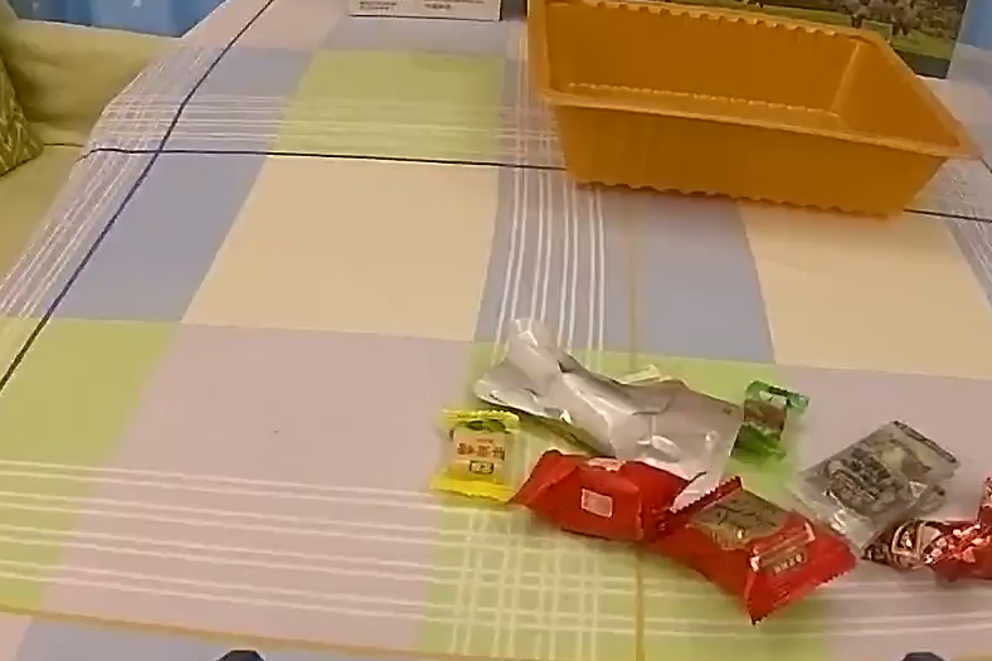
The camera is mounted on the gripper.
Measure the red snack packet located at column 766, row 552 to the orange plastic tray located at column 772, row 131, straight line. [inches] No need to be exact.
Around 11 in.
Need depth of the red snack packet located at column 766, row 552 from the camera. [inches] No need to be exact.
Around 13 in.
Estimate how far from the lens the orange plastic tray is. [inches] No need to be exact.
Around 20 in.
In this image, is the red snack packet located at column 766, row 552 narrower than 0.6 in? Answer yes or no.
No.
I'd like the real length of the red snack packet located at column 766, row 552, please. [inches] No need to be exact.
Around 2 in.
